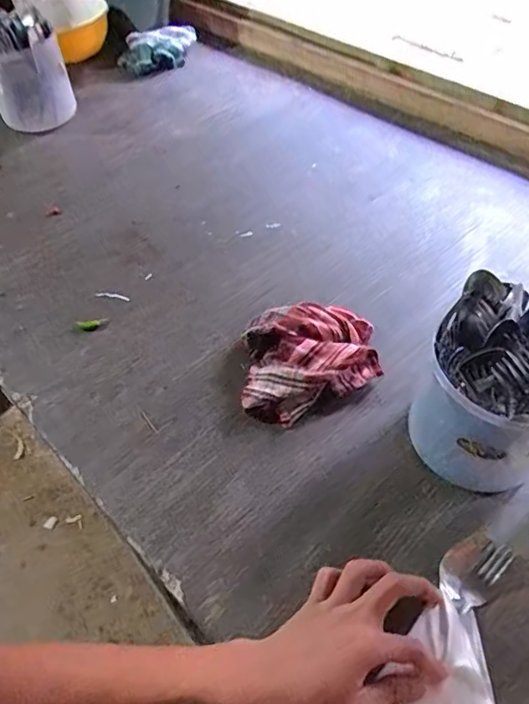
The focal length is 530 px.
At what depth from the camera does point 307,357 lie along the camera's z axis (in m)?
0.588

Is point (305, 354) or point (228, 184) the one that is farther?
point (228, 184)

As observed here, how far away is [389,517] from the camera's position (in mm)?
511

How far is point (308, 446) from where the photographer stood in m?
0.556

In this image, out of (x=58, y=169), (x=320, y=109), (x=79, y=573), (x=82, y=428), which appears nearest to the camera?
(x=82, y=428)

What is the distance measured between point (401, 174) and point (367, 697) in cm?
71.7

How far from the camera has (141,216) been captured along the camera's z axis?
0.814 meters

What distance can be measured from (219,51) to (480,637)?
1.134m

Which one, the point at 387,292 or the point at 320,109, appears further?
the point at 320,109

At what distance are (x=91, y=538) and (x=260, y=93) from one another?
1221mm

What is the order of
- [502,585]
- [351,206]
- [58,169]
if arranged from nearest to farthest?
1. [502,585]
2. [351,206]
3. [58,169]

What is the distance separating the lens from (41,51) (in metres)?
0.882

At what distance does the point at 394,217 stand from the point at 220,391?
391 mm

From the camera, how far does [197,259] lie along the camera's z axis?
75.9cm

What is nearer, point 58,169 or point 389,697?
point 389,697

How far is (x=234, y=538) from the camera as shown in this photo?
1.649ft

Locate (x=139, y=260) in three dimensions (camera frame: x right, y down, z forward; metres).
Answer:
(-0.181, -0.133, 0.771)

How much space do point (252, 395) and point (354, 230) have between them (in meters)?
0.337

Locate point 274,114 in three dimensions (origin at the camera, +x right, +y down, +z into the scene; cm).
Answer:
(1.9, -44.1, 98.6)

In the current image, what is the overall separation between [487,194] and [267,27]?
614mm

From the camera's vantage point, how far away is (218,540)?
50.2 centimetres

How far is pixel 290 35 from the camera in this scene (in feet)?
3.528

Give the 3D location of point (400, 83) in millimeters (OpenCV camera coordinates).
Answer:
(239, -472, 934)
